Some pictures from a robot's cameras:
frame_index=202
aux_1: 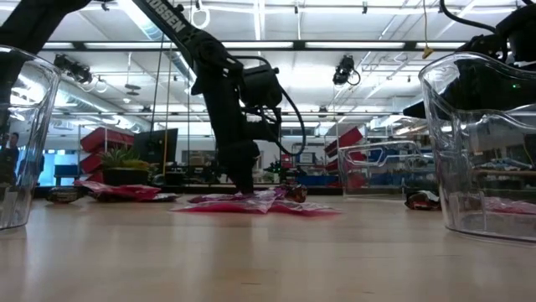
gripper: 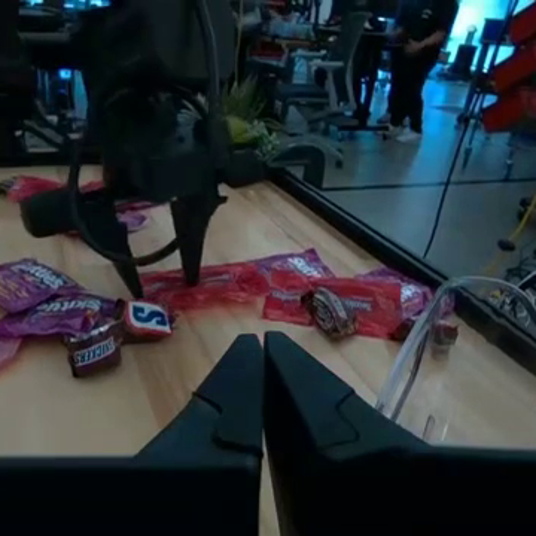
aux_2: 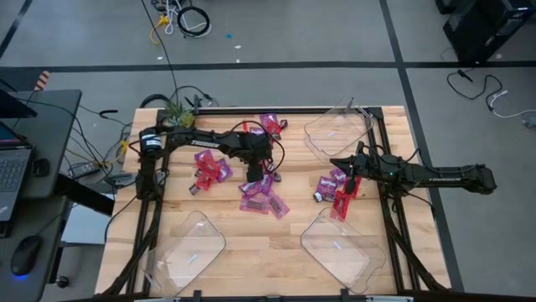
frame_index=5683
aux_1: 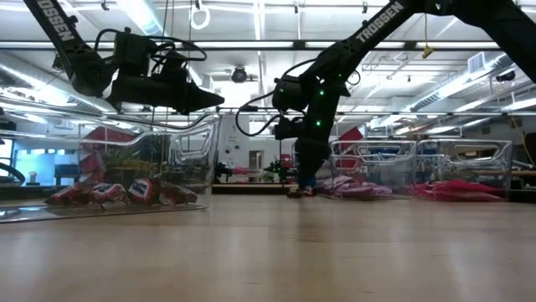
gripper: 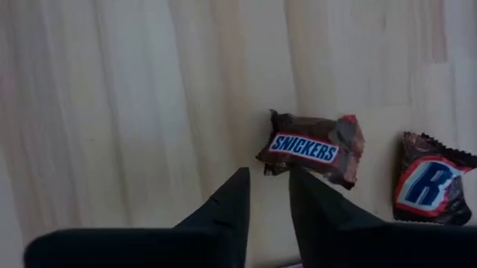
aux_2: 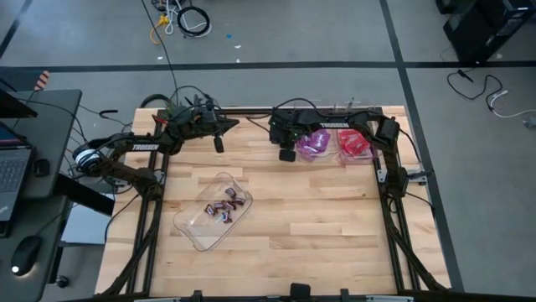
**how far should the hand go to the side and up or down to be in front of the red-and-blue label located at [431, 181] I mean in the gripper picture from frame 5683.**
Right by 8.6 centimeters and down by 0.9 centimeters.

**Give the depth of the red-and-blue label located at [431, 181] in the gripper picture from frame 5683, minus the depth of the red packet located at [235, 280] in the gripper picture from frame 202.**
-30.6 centimeters.

